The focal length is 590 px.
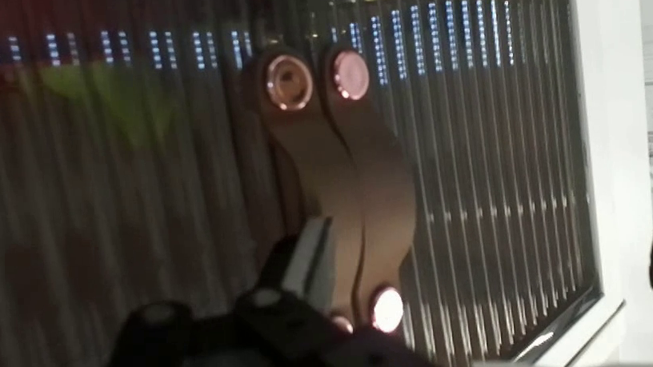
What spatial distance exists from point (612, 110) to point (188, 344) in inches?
31.96

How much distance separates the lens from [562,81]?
29.9 cm

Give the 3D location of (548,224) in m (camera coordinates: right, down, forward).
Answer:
(0.114, 0.021, 0.293)

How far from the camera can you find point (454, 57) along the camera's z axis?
0.810 ft

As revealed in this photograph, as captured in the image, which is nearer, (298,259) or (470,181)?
(298,259)

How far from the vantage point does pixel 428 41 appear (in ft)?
0.78

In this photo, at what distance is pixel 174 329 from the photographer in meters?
0.10

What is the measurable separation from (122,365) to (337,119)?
10.5 cm

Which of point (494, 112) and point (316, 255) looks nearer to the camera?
point (316, 255)

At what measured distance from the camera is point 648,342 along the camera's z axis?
881 mm

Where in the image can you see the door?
[25,242]

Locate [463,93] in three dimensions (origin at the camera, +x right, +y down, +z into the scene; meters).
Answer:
(0.060, -0.039, 0.251)

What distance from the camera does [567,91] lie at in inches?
11.87

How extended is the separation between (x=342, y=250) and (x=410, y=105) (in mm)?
77

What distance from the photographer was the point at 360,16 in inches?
8.33

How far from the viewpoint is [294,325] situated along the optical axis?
0.11m

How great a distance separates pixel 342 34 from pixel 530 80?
0.403 ft
